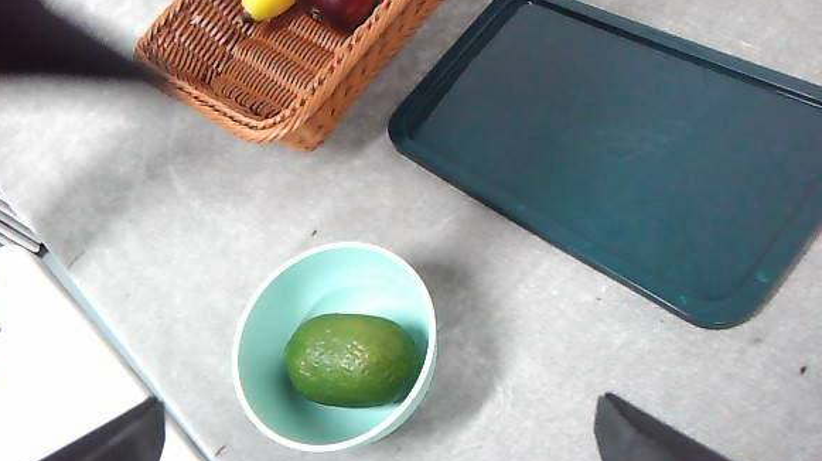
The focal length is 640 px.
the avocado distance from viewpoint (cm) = 34
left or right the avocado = left
